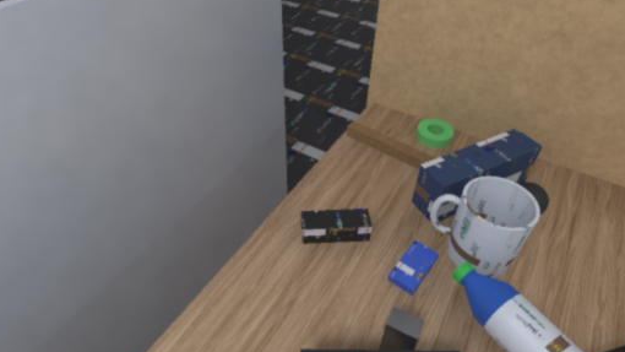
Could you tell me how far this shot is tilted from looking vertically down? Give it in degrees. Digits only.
46

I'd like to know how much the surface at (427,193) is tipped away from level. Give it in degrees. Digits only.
90

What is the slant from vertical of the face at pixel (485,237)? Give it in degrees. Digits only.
1

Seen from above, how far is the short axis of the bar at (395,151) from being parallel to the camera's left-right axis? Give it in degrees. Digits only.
54

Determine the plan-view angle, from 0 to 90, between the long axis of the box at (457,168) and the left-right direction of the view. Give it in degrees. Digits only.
28

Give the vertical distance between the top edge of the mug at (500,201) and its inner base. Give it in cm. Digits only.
10.7

